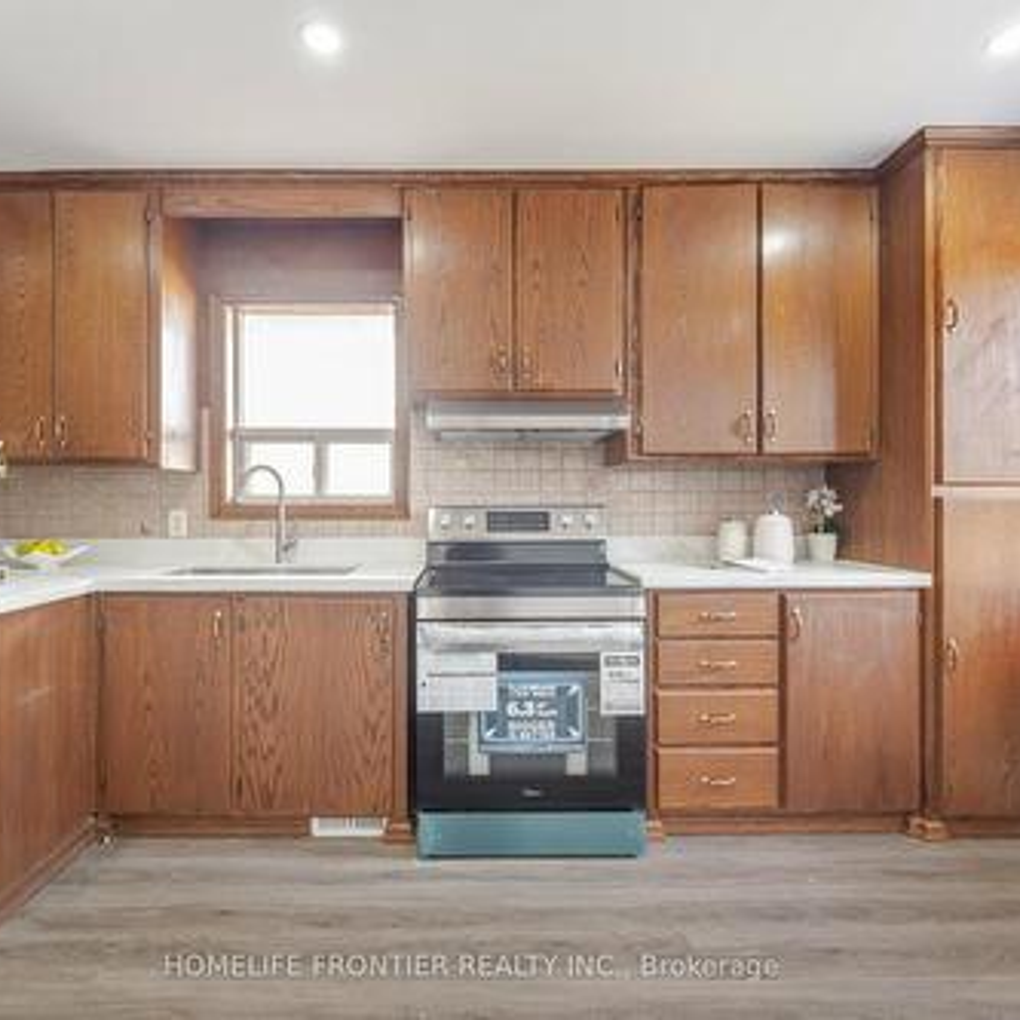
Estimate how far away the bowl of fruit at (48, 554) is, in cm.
303.7
